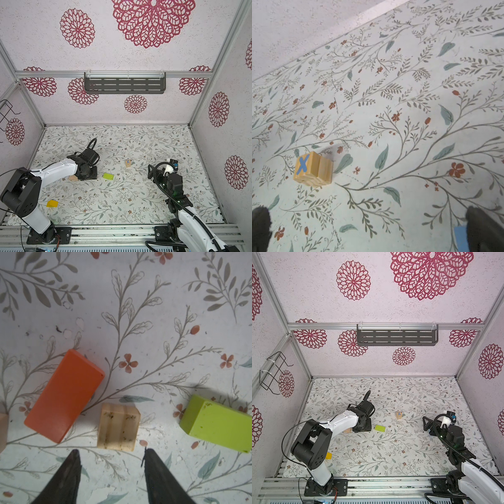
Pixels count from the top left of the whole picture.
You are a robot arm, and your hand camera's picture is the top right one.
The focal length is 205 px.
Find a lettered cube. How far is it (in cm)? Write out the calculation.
Location: (311, 169)
Endpoints: (295, 166), (332, 172)
Size in the image = √((332 - 295)² + (172 - 166)²) = 37 px
Physical size ≈ 5.1 cm
Depth = focal length · physical size / size in the image = 205 · 5.1 / 37 = 28.3 cm
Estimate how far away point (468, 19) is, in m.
0.333
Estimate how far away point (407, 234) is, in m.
0.201
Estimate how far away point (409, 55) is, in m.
0.356
